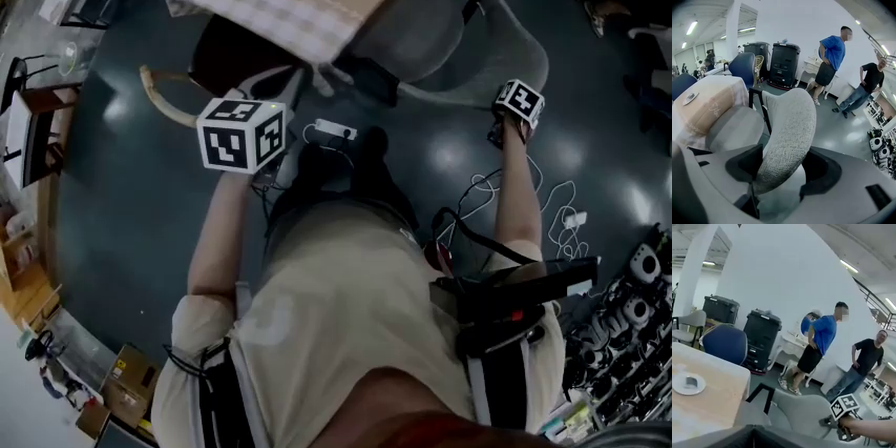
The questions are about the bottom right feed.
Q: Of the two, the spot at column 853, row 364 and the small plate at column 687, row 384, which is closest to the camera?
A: The small plate at column 687, row 384 is nearer the lens.
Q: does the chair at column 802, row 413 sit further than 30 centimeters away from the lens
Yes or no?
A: yes
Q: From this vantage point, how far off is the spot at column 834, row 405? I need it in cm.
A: 37.8 centimeters.
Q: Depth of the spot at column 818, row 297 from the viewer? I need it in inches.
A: Depth: 103.5 inches.
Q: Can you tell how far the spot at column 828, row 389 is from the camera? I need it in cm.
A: Looks like 249.5 centimeters.
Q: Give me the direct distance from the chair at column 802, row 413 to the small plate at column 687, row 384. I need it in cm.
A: Estimated: 62.2 centimeters.
